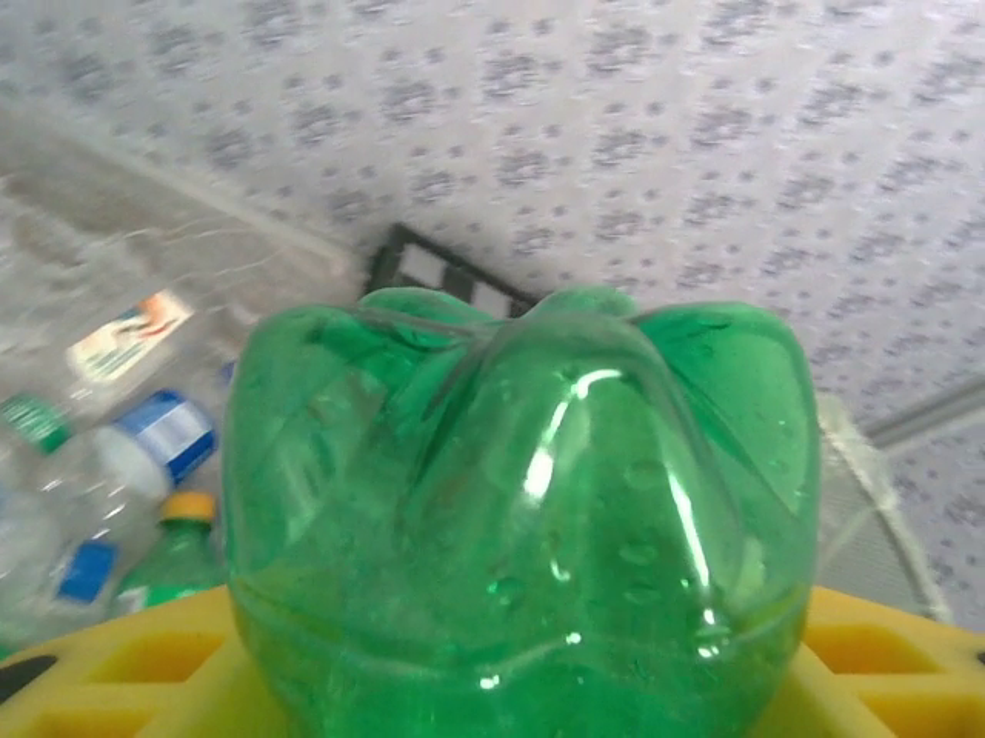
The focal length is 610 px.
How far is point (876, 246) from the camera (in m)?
0.609
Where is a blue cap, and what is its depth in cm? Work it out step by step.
Pixel: (90, 568)
Opposite edges: (77, 598), (100, 543)
Size in pixels = sqrt((100 - 77)**2 + (598 - 543)**2) = 60 px
Physical size ~ 3.1 cm
Distance = focal length * physical size / size in pixels = 610 * 3.1 / 60 = 31.5 cm
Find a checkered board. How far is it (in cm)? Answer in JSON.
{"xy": [411, 260], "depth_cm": 58.9}
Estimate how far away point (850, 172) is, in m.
0.543
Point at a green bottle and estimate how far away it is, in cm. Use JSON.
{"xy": [531, 526], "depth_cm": 5.5}
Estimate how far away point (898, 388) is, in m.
0.793
